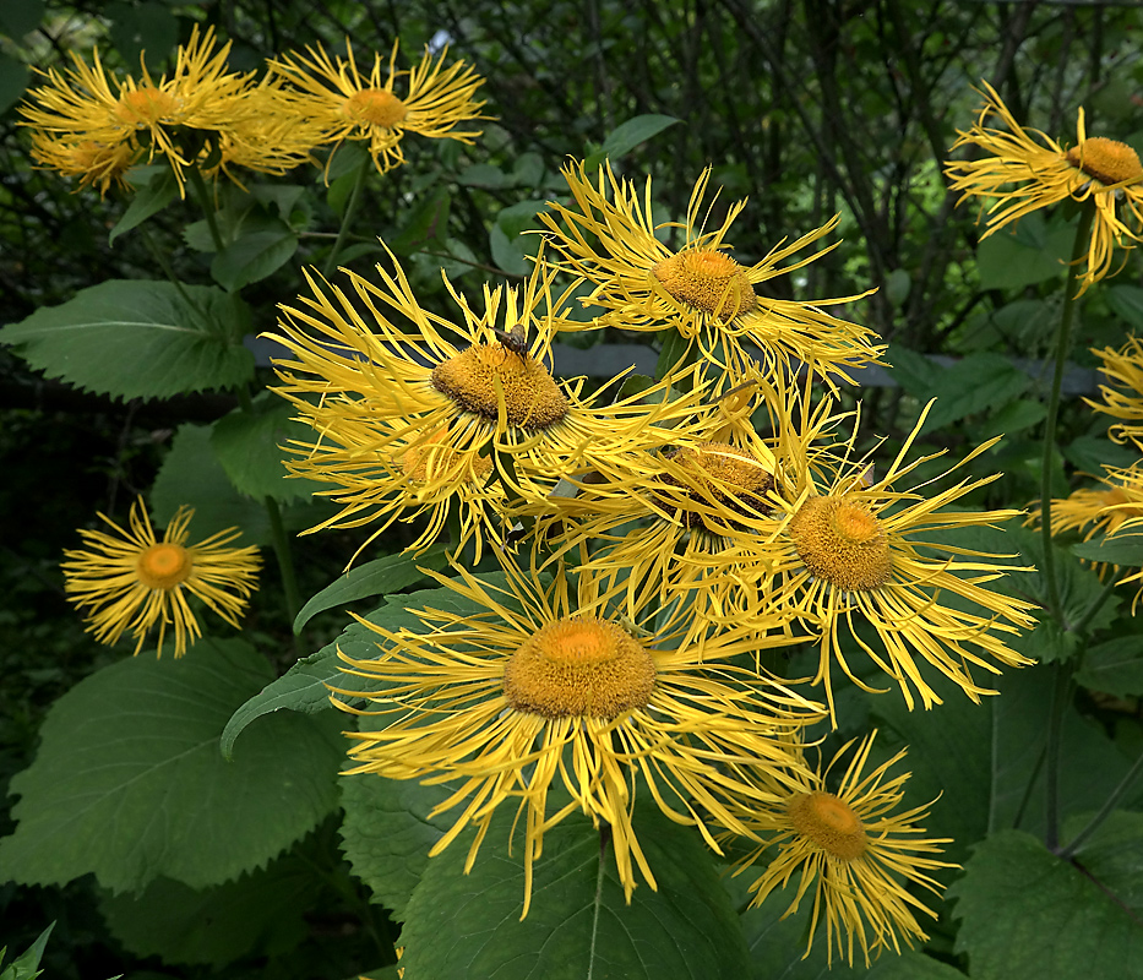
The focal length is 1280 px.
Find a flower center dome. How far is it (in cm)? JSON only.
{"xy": [580, 670], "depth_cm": 21.3}
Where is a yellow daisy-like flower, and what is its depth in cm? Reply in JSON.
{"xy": [572, 717], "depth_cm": 21.2}
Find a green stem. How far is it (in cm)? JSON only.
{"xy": [1055, 408], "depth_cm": 32.0}
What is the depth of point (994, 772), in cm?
41.8
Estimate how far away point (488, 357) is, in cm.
23.4
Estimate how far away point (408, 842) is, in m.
0.288
